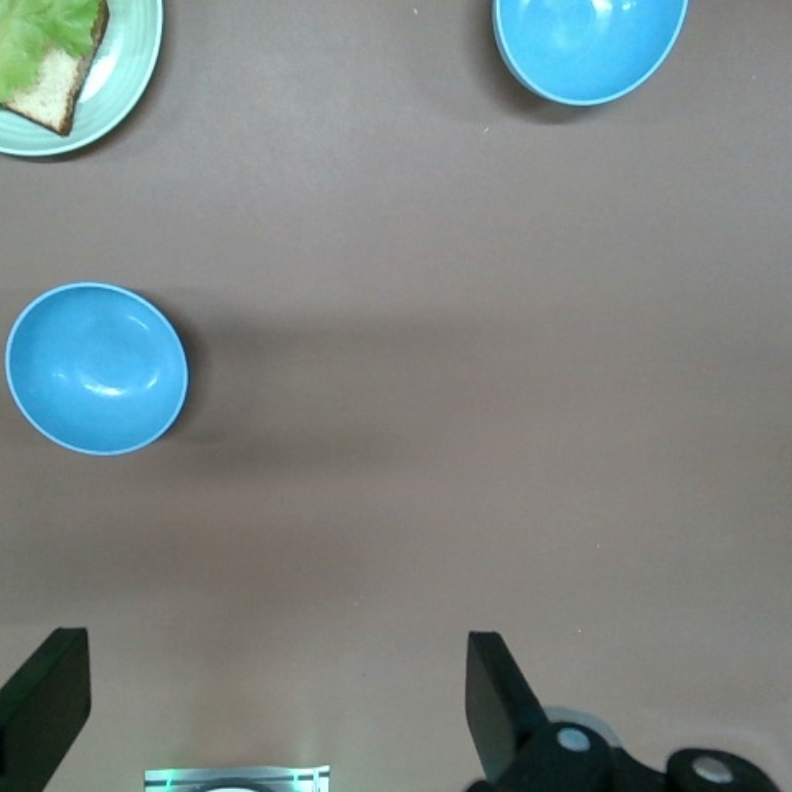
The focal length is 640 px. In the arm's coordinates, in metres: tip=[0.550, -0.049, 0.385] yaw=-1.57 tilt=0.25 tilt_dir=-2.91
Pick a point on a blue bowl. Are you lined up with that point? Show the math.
Blue bowl: pixel (94, 358)
Where the gripper would land: (280, 323)
Gap right in the picture ≈ -0.153 m
Gap up in the picture ≈ -0.022 m
Picture right, in the arm's axes = (cos(yaw), sin(yaw)) = (cos(-1.57), sin(-1.57)) = (0.001, -1.000)
Picture up, in the arm's axes = (-sin(yaw), cos(yaw)) = (1.000, 0.001)
Move = gap right * picture right + gap up * picture up = -0.153 * (0.001, -1.000) + (-0.022) * (1.000, 0.001) = (-0.022, 0.153) m
Goal = tip + move = (0.550, -0.049) + (-0.022, 0.153) = (0.528, 0.104) m
Length of the move = sqrt((-0.022)^2 + 0.153^2) = 0.155 m
Lined up (within 0.02 m)? 0.155 >= 0.02, so no
